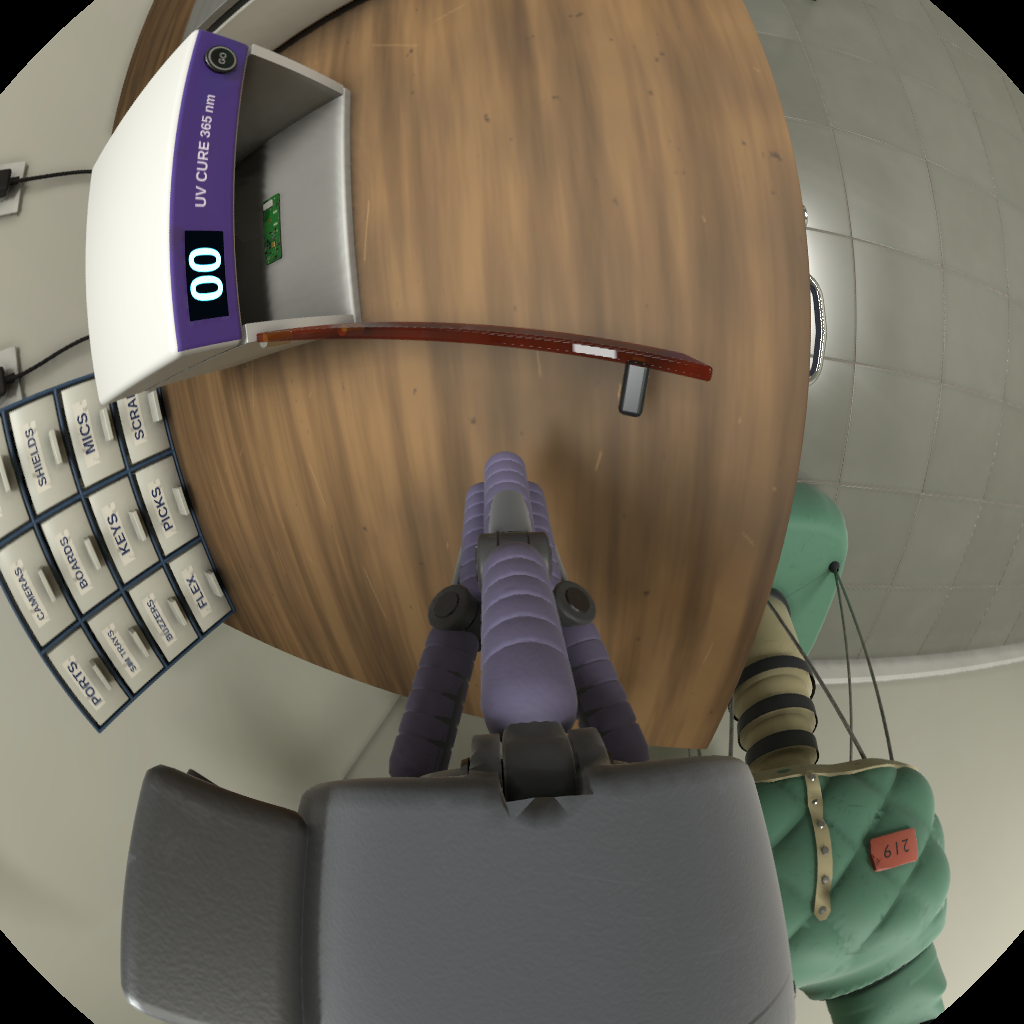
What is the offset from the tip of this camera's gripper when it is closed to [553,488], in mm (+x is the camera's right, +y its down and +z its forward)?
(22, -9, 65)

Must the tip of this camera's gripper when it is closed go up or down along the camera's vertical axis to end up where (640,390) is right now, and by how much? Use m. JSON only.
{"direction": "up", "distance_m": 0.035}

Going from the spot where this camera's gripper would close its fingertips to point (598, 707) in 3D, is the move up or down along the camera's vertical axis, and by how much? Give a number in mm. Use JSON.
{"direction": "down", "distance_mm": 48}

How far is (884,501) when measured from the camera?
720 millimetres

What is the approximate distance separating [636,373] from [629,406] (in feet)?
0.035

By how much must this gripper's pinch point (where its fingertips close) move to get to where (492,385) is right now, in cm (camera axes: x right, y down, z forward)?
(-0.7, -5.8, 5.2)

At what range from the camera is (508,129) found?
12.3 centimetres

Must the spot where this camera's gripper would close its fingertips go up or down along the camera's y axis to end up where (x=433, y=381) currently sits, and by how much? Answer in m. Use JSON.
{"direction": "up", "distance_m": 0.063}

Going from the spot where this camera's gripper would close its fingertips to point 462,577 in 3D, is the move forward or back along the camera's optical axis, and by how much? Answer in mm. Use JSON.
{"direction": "back", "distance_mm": 24}

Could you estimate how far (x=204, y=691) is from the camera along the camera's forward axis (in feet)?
1.596

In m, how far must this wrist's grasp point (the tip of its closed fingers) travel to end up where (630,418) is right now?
0.078

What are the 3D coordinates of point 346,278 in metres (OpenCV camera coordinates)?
(-0.086, -0.122, 0.171)

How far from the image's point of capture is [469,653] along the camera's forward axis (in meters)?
0.096

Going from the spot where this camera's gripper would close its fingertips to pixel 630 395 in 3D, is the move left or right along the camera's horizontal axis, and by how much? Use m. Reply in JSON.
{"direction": "right", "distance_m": 0.038}

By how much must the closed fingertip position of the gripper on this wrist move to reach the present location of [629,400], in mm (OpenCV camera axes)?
(38, -32, -15)

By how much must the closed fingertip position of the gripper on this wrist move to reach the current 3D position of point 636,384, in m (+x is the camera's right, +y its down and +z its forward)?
(0.040, -0.036, -0.018)

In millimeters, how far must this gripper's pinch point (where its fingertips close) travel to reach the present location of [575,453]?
67

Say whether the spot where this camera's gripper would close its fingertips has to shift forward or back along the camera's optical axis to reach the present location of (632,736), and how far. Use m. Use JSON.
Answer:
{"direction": "back", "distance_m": 0.052}
